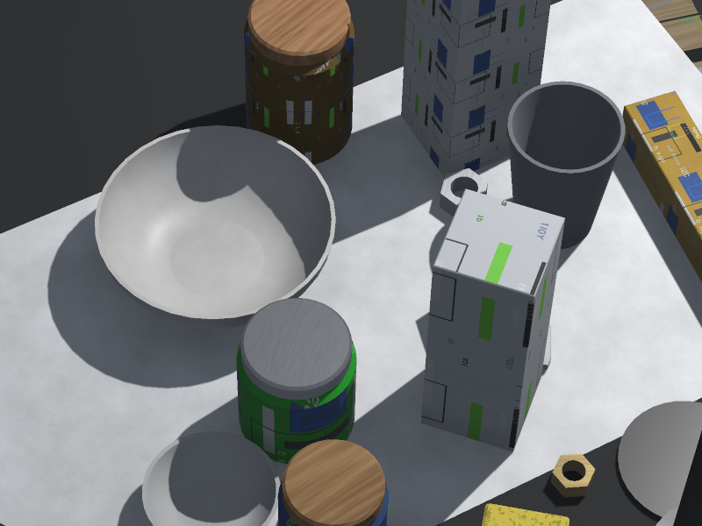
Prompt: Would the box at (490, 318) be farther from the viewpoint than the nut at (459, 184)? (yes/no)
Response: No

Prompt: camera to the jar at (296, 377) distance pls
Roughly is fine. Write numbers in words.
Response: Five feet

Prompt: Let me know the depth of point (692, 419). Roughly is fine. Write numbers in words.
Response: Six feet

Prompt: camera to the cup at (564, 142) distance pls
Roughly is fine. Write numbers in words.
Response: Six feet

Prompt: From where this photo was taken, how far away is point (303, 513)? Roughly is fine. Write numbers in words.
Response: Five feet

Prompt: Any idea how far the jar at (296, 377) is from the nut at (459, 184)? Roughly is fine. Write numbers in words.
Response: One foot

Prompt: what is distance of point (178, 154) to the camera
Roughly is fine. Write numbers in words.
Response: Six feet

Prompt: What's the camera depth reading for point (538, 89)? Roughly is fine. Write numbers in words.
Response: Six feet

